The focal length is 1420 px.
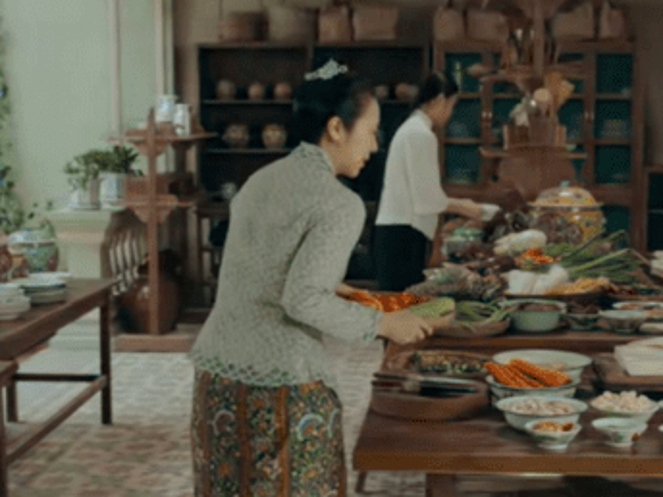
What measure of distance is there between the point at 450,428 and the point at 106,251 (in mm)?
6544

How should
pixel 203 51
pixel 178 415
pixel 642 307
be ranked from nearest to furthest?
pixel 642 307 → pixel 178 415 → pixel 203 51

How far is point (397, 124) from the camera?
11693 millimetres

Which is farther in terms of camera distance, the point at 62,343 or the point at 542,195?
the point at 62,343

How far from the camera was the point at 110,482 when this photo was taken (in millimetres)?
6818

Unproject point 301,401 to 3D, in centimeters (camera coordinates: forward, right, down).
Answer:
(382, -8, 42)

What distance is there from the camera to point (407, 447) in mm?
3622

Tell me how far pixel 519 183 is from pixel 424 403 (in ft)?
10.5

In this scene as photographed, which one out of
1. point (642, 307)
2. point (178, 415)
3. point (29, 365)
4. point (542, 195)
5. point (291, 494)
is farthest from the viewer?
point (29, 365)

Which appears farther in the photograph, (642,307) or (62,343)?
(62,343)

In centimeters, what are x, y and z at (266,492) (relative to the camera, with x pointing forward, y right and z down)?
(383, -17, 66)

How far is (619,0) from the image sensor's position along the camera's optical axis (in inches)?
460

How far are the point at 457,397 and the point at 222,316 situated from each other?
69 cm

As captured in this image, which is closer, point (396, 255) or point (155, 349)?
point (396, 255)

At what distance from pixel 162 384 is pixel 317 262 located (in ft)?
18.4

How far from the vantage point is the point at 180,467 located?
710 centimetres

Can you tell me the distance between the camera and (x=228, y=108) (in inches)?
475

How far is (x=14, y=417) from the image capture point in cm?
770

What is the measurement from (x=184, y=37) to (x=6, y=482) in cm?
647

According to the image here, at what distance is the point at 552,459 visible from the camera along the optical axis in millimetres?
3557

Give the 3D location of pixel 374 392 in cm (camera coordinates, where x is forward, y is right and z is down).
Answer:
(422, 13, 43)

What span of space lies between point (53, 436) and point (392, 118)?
4.85m

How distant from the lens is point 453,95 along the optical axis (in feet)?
25.6
